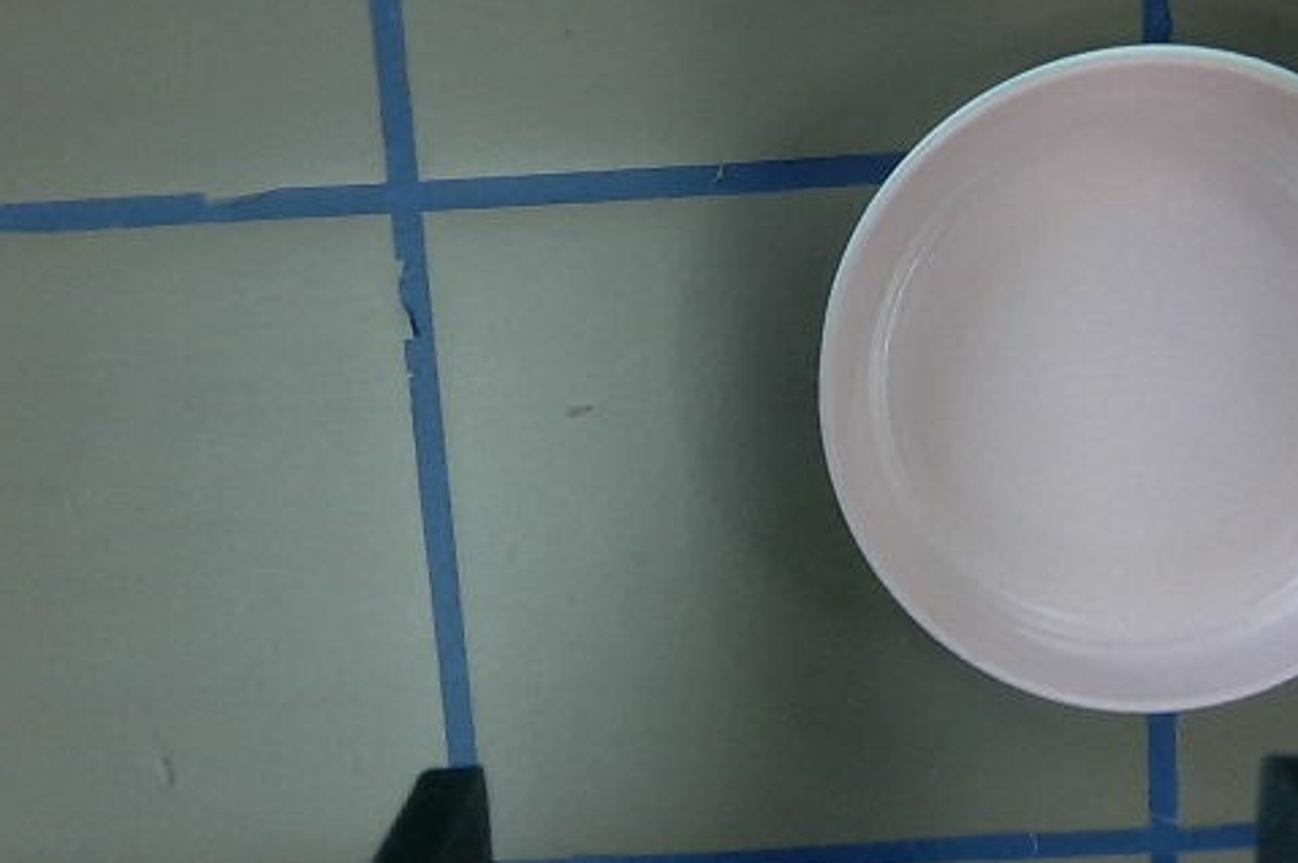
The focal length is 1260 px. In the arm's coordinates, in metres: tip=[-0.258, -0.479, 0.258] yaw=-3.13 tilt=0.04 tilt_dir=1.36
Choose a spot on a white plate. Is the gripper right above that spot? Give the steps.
White plate: pixel (1155, 367)
Spot straight below the gripper: (811, 400)
Error right in the picture ≈ 0.112 m
Error up in the picture ≈ 0.011 m
Picture right, in the arm's axes = (cos(yaw), sin(yaw)) = (cos(-3.13), sin(-3.13)) = (-1.000, -0.012)
Picture up, in the arm's axes = (-sin(yaw), cos(yaw)) = (0.012, -1.000)
Move = error right · picture right + error up · picture up = 0.112 · (-1.000, -0.012) + 0.011 · (0.012, -1.000) = (-0.112, -0.012) m
Target = tip + move = (-0.258, -0.479) + (-0.112, -0.012) = (-0.370, -0.491) m
Length of the move = √((-0.112)² + (-0.012)²) = 0.113 m
Lined up (within 0.02 m)? 0.113 ≥ 0.02, so no
